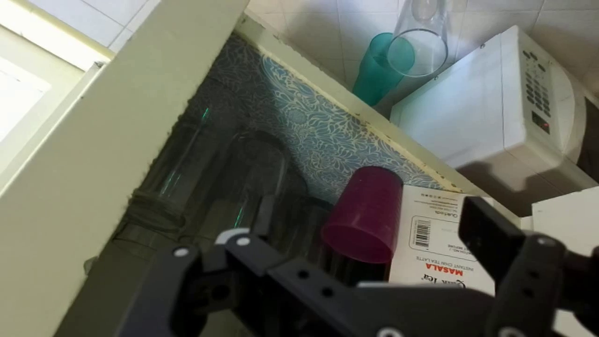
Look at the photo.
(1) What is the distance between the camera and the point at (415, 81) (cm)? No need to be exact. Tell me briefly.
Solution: The point at (415, 81) is at a depth of 71 centimetres.
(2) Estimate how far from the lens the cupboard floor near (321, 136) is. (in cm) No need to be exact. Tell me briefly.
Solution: The distance between the lens and the cupboard floor near (321, 136) is 36 centimetres.
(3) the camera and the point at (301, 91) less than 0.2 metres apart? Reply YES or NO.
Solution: NO
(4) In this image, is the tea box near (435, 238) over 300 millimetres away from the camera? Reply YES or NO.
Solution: YES
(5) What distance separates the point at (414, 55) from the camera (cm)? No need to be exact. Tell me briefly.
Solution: From the lens, the point at (414, 55) is about 53 centimetres away.
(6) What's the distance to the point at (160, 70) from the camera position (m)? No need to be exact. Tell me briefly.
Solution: Relative to the camera, the point at (160, 70) sits at a depth of 0.20 metres.
